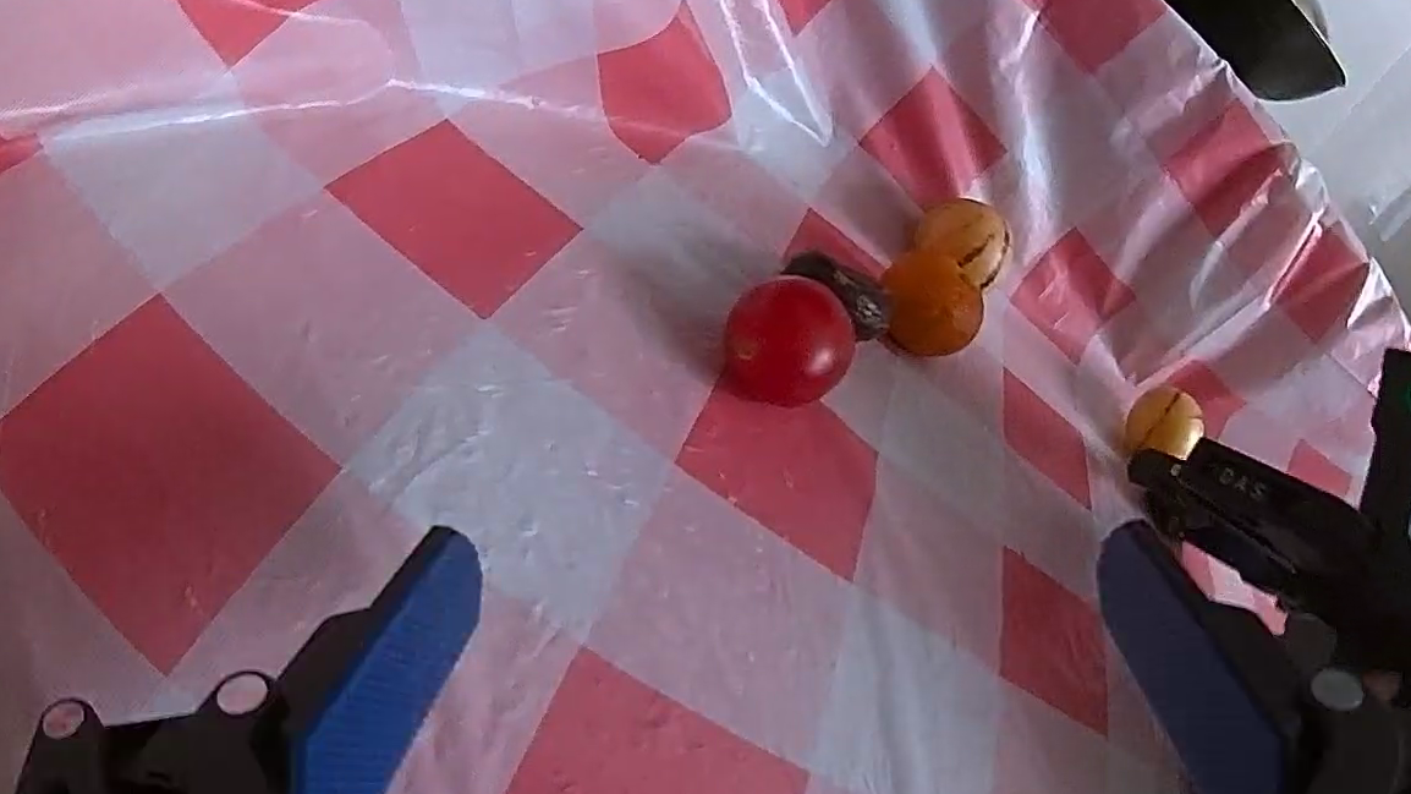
Prompt: How wide is the tomato located at [791, 337], for grasping purposes? Answer in cm. No need to be exact.
Response: 4

Prompt: Who's closer to the camera, the dark fruit located at [858, 293] or the tomato located at [791, 337]?
Response: tomato

Prompt: Please give distance of the tomato located at [791, 337] from the dark fruit located at [858, 293]. Answer in cm. No need to be exact.
Response: 4

